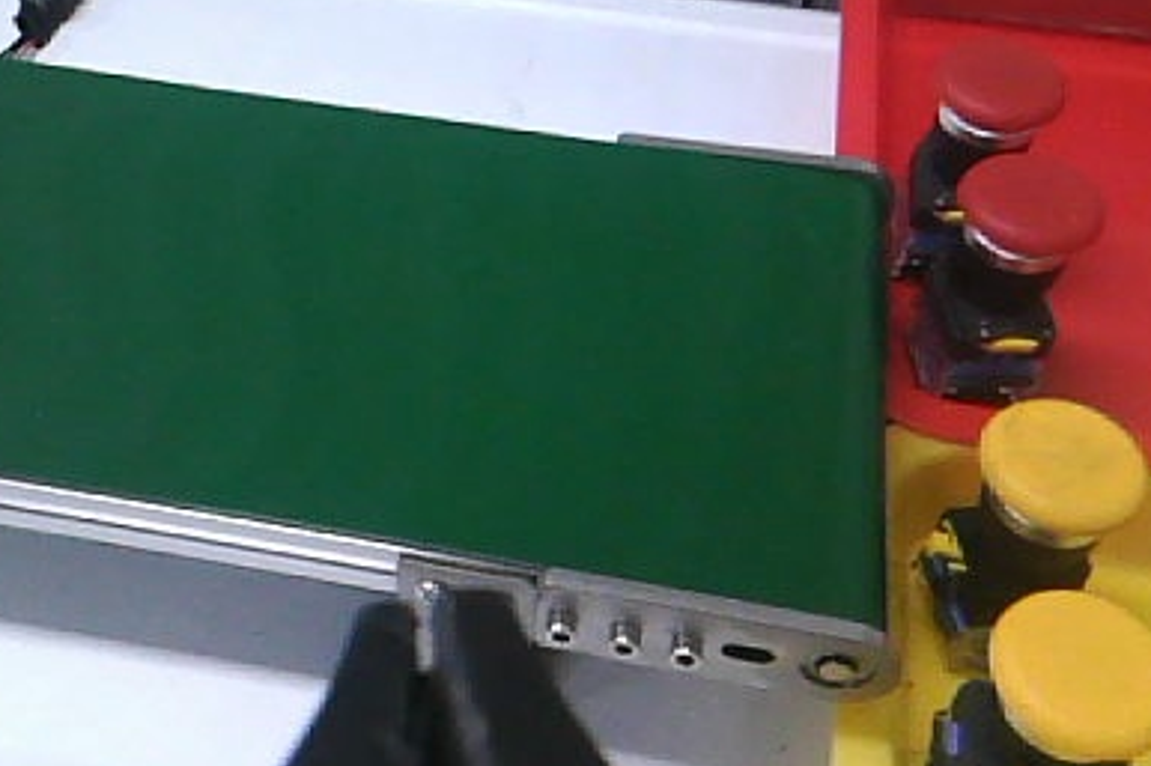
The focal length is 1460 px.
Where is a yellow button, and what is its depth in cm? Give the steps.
Position in the image: (1083, 681)
Edges: (1083, 594), (1083, 761)
Apparent size = 761 − 594 = 167 px
Physical size ≈ 3.6 cm
Depth = focal length × physical size / apparent size = 1460 × 3.6 / 167 = 31.5 cm
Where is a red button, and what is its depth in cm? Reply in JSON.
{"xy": [1033, 204], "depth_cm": 40.2}
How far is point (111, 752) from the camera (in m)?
0.38
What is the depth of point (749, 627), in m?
0.33
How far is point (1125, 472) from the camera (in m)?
0.34
